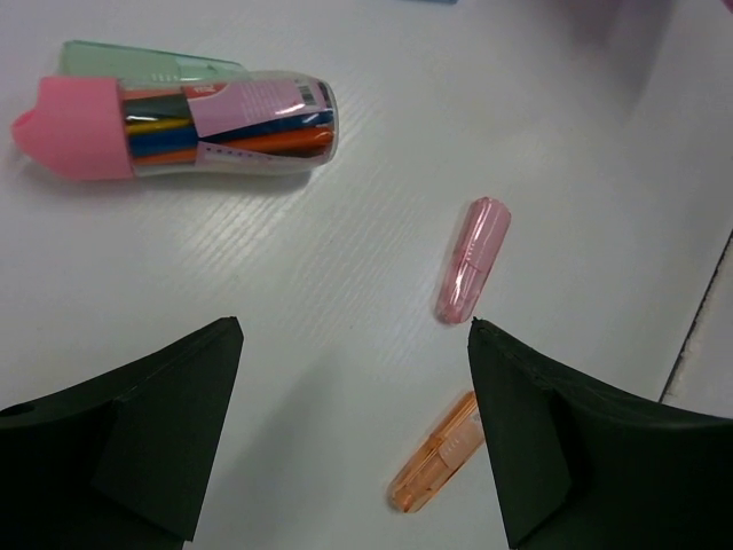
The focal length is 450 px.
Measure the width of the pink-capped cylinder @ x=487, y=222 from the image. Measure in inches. 1 in
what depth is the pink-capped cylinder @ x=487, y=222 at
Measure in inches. 11 in
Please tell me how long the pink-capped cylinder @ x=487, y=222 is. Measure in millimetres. 86 mm
